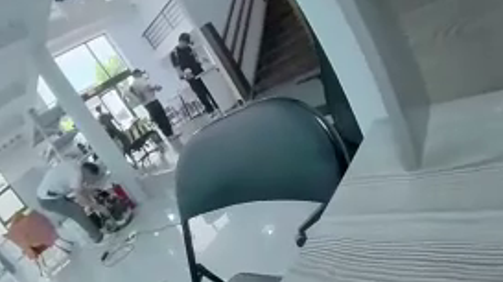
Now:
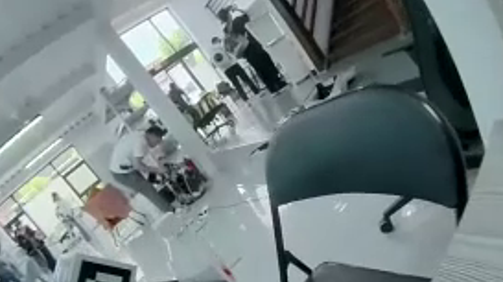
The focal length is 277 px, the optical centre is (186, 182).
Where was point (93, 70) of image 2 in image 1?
[23, 91]
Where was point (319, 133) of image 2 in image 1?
[223, 143]
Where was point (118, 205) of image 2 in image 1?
[44, 233]
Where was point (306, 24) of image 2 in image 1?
[235, 57]
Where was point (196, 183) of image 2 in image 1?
[124, 208]
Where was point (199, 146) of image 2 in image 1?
[128, 171]
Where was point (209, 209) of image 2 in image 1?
[136, 234]
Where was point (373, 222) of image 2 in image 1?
[290, 238]
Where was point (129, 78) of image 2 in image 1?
[60, 101]
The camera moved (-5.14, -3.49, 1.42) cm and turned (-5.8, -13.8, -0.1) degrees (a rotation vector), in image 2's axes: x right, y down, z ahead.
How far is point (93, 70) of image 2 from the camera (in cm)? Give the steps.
Match in image 1: (23, 91)
Lens distortion: too large to triangulate
Depth by eye ≈ 423.1 cm
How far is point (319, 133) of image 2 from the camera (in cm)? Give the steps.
Match in image 1: (223, 143)
Lens distortion: too large to triangulate
Depth by eye ≈ 49.3 cm
